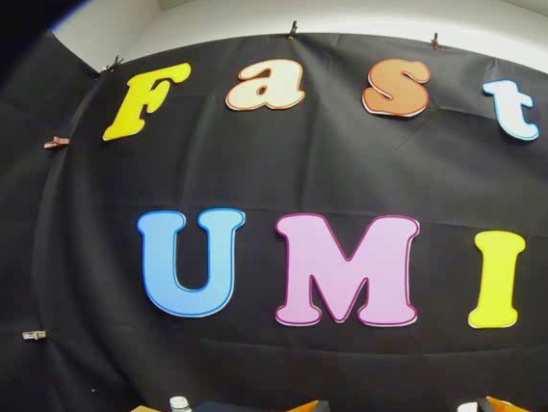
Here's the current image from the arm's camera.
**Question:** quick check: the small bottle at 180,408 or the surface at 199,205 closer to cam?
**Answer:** Should be the small bottle at 180,408.

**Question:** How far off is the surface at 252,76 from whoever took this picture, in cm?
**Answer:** The surface at 252,76 sits about 100.4 cm away.

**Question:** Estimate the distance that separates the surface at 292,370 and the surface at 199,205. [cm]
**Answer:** 57.4 cm or so.

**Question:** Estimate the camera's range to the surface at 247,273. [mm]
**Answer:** It's roughly 828 mm from the lens.

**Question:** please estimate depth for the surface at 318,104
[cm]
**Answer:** It's 91.6 cm away.

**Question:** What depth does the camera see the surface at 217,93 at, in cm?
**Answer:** I'd estimate 100.9 cm.

